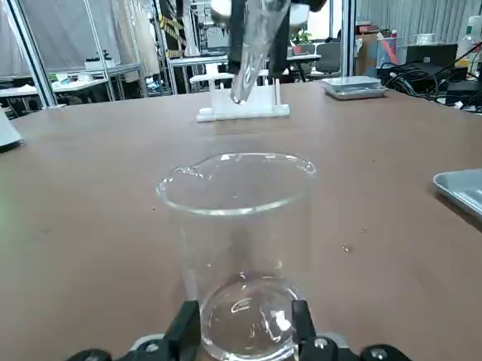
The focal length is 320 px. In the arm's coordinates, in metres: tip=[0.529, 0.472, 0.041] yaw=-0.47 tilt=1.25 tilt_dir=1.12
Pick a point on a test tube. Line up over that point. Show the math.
Test tube: pixel (252, 51)
Going straight down, the gripper lands at: (253, 358)
Gap right in the image ≈ 0.004 m
Gap up in the image ≈ 0.221 m
Image right, in the arm's axes = (cos(yaw), sin(yaw)) = (cos(-0.47), sin(-0.47)) = (0.892, -0.453)
Image up, in the arm's axes = (-sin(yaw), cos(yaw)) = (0.453, 0.892)
Move = gap right × image right + gap up × image up = 0.004 × (0.892, -0.453) + 0.221 × (0.453, 0.892) = (0.104, 0.195) m
New position = tip + move = (0.529, 0.472) + (0.104, 0.195) = (0.633, 0.667) m
Length of the move = √(0.104² + 0.195²) = 0.221 m
Already lined up (within 0.02 m)? 0.221 ≥ 0.02, so no
